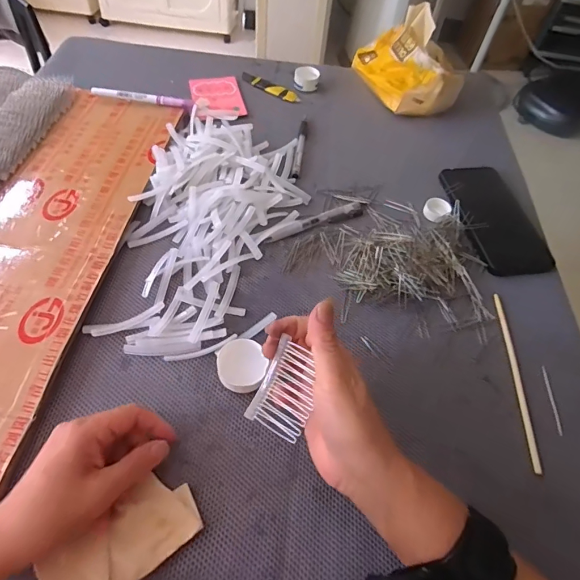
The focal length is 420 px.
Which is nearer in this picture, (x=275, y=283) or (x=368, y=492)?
(x=368, y=492)

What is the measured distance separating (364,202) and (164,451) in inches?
13.36

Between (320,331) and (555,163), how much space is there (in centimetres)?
226.9

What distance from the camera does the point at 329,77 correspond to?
0.648 meters

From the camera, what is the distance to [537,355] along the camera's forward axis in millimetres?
408

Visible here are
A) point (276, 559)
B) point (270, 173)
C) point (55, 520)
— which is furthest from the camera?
point (270, 173)

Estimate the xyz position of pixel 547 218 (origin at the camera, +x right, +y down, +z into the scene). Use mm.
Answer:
(1287, -359, 2125)

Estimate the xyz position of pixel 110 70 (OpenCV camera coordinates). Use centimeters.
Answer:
(-28.2, -34.7, 65.2)

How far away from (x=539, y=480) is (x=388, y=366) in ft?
0.463

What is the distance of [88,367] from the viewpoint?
1.207 feet

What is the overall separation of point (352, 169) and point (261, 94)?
204mm

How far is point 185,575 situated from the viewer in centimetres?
29.4

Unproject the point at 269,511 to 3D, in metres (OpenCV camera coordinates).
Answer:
(-0.015, 0.163, 0.318)

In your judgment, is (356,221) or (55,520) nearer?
(55,520)

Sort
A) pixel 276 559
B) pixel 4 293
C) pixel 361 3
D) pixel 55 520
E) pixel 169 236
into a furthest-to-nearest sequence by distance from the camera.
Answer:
pixel 361 3 > pixel 169 236 > pixel 4 293 > pixel 276 559 > pixel 55 520

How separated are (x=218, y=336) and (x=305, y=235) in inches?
6.01

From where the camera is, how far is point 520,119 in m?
2.073

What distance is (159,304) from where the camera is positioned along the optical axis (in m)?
0.403

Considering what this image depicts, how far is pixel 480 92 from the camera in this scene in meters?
2.123

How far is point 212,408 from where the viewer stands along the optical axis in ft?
1.173

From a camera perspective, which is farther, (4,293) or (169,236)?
(169,236)

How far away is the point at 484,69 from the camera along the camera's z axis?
214.4cm

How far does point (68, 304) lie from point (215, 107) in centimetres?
36.3
